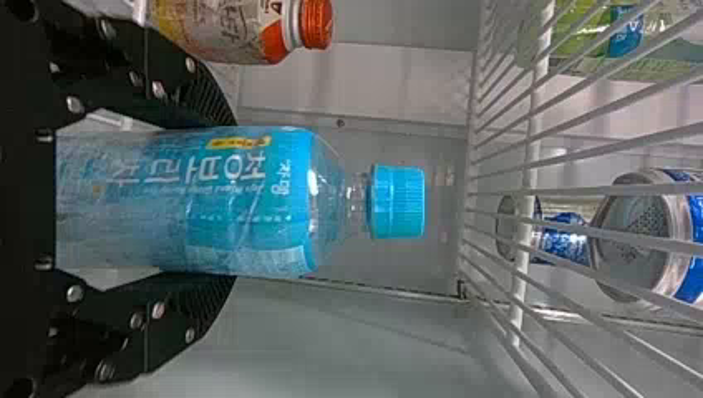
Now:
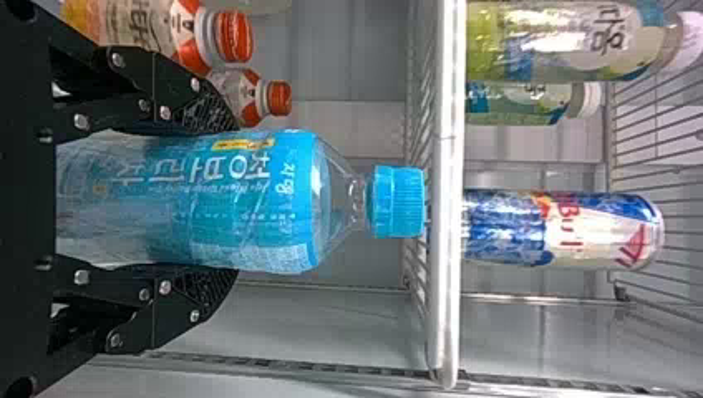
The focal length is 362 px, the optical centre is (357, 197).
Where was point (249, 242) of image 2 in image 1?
moved
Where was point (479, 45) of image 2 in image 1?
out of view
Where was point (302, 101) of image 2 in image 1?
[340, 43]
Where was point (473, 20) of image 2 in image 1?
out of view
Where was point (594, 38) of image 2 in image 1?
out of view
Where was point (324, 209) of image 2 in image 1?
moved
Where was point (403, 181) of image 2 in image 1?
moved
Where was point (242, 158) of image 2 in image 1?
moved
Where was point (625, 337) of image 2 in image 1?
out of view
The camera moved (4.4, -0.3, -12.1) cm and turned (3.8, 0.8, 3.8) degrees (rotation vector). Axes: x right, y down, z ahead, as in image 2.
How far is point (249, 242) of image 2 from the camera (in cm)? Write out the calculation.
In image 1: it moved, so can't triangulate
Estimated depth ≈ 14.0 cm
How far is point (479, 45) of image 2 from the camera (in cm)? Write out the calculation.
In image 1: out of view, so can't triangulate
Estimated depth ≈ 24.7 cm
